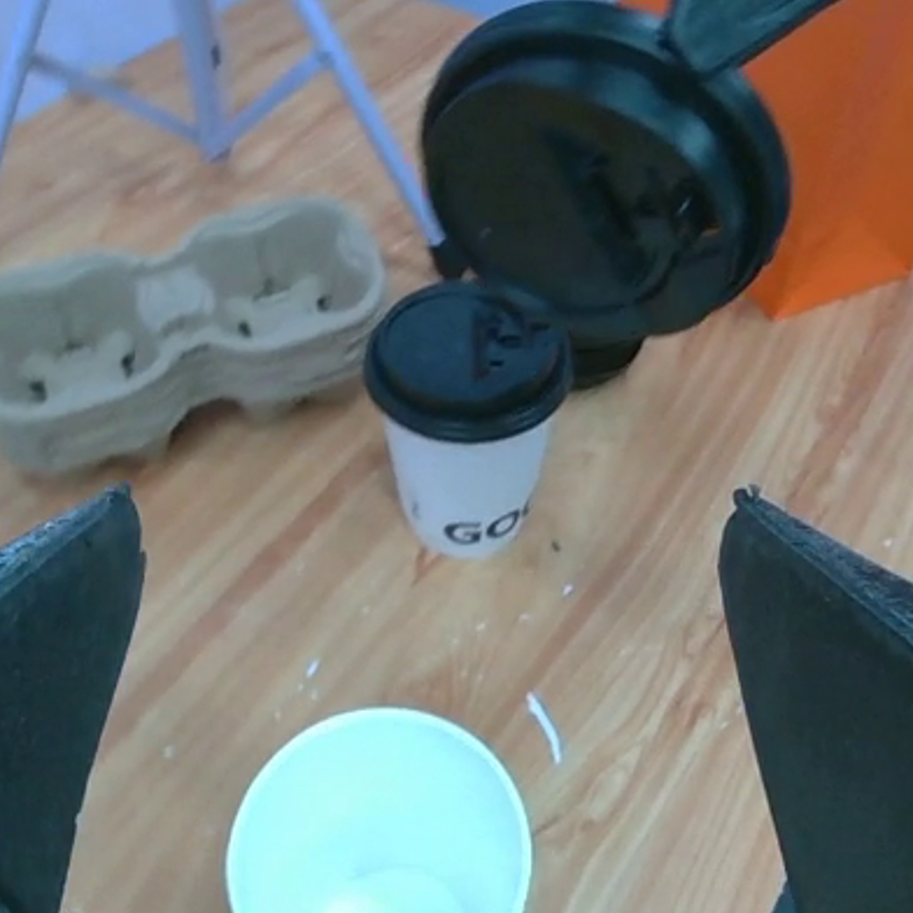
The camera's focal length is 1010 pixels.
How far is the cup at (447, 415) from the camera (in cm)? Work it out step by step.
Real size ~ 8.1 cm
Edges: (370, 390), (547, 448)
Size in the image = sqrt((547 - 370)**2 + (448 - 390)**2) = 186 px
Distance = focal length * real size / size in the image = 1010 * 8.1 / 186 = 44.0 cm
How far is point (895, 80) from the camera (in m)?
0.518
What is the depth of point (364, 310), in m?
0.505
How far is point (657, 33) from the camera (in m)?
0.208
